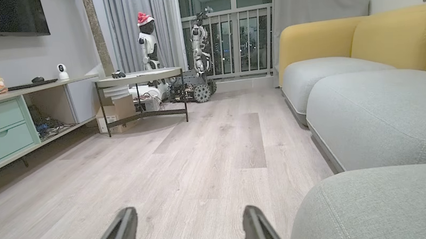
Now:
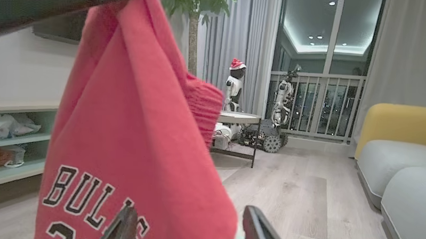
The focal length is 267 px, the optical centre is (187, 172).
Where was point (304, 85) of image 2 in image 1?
[217, 26]
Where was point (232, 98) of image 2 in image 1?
[149, 56]
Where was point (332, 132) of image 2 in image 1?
[256, 67]
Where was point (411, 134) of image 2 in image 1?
[321, 50]
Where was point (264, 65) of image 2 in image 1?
[172, 12]
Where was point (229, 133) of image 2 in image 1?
[158, 93]
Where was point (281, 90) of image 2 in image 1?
[195, 36]
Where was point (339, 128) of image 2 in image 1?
[261, 61]
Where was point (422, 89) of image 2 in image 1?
[323, 4]
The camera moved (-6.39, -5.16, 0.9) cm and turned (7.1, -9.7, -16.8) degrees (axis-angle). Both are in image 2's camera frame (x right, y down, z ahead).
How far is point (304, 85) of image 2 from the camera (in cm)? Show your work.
Same point in image 1: (217, 26)
Lens distortion: small
Without the rotation = (217, 26) rotated by (-7.1, 9.7, 16.8) degrees = (297, 81)
Disparity in x = 297 - 304 = -7 px, too small to triangulate
Depth by eye ≈ 370.4 cm
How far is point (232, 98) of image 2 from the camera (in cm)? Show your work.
Same point in image 1: (149, 56)
Lens distortion: small
Without the rotation = (149, 56) rotated by (-7.1, 9.7, 16.8) degrees = (223, 94)
Disparity in x = 223 - 232 = -9 px, too small to triangulate
Depth by eye ≈ 344.2 cm
